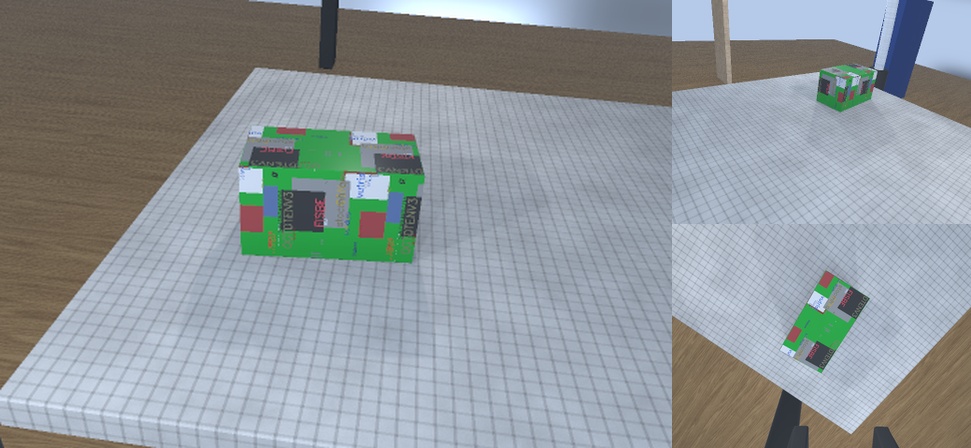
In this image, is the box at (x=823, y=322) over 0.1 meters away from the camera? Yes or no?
yes
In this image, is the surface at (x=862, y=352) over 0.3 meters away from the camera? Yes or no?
yes
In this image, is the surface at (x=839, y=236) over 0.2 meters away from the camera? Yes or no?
yes
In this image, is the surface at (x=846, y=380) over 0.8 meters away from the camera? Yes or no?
no
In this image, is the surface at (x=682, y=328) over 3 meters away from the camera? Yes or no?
no
